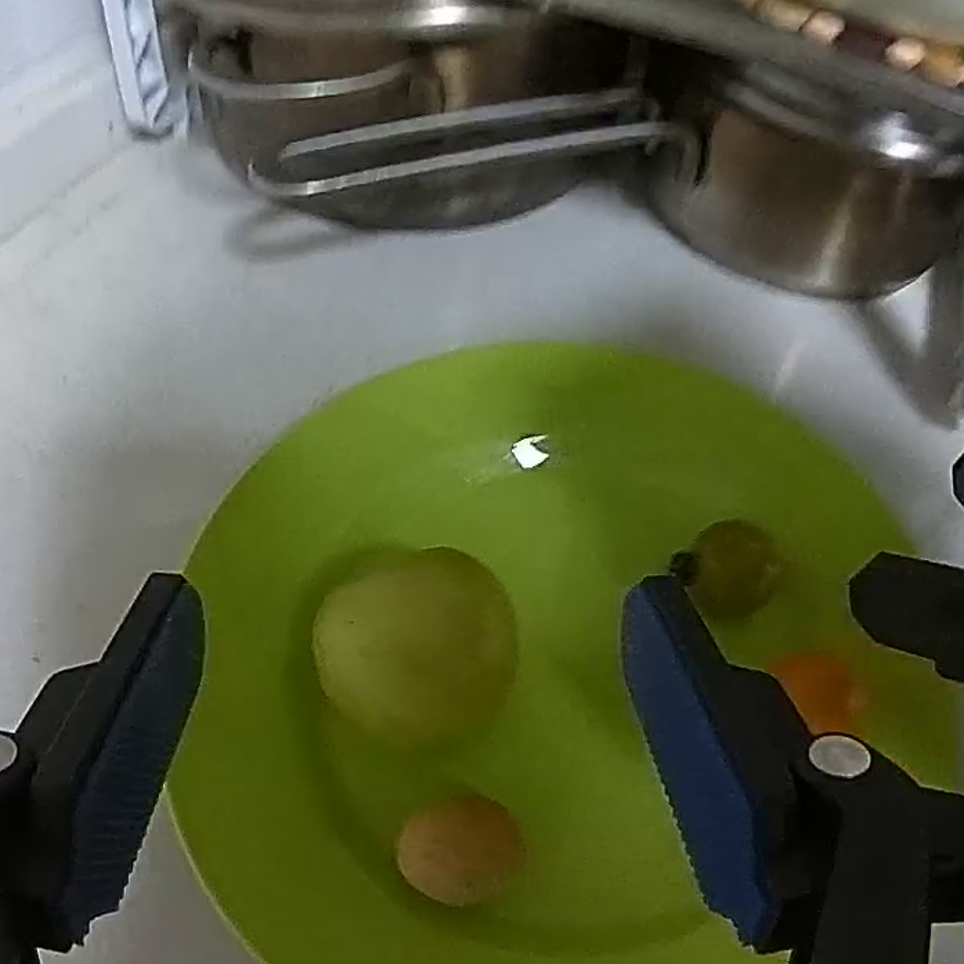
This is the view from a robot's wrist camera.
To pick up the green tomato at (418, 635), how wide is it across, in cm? Approx. 4.7 cm
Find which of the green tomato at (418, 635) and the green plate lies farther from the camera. The green plate
